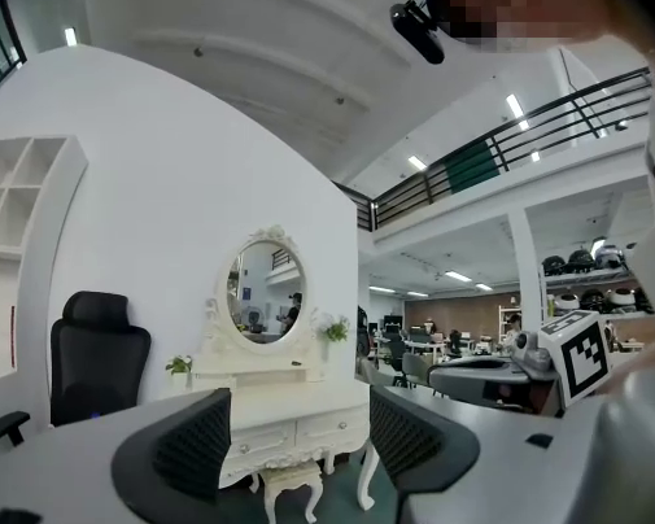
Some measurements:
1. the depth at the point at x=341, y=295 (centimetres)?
132.8 centimetres.
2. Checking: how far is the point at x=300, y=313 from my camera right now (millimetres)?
1114 millimetres.
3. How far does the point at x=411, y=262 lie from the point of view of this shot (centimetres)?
457.8 centimetres.
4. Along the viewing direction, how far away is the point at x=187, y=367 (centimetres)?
61.4 centimetres.
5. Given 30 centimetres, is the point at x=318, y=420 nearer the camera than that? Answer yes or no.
No.
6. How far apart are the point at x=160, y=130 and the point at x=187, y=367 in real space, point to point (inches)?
57.4 inches.
